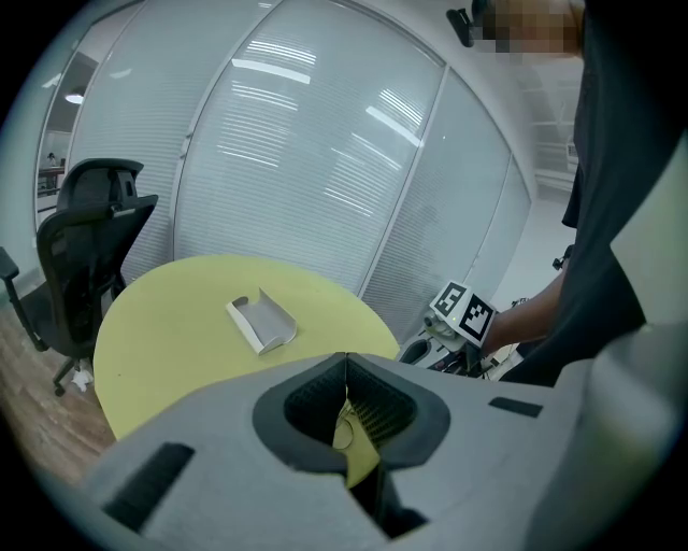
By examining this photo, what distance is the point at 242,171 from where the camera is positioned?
566mm

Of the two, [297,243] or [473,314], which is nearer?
[473,314]

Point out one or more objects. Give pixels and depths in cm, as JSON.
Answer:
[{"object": "tray", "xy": [262, 322], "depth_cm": 35.1}]

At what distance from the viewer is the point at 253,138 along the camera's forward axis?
1.707ft

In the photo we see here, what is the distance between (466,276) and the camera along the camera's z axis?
1.28 metres

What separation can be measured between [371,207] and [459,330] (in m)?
0.75

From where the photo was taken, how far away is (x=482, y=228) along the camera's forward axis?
1124 mm

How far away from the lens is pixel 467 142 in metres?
0.78

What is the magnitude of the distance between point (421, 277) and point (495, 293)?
5.113 ft

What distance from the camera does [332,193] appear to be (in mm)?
722

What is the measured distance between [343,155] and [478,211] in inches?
45.33

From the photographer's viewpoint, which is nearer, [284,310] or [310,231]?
[284,310]

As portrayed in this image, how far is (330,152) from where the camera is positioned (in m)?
0.64

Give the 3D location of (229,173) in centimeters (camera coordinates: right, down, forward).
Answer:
(-50.0, -43.6, 55.1)

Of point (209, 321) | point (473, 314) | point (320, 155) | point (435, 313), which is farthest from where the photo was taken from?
point (320, 155)

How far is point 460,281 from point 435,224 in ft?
2.23

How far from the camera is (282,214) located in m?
0.70

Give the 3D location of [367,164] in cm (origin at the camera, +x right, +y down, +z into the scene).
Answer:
(11.0, -54.0, 70.5)
